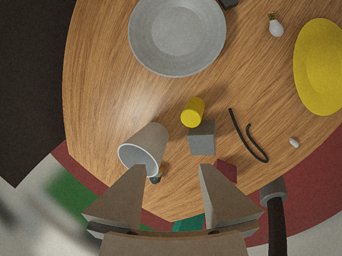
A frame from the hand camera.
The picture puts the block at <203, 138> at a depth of twenty-one centimetres.
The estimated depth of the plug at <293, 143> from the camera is twenty centimetres.
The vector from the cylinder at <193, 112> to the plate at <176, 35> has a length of twelve centimetres.
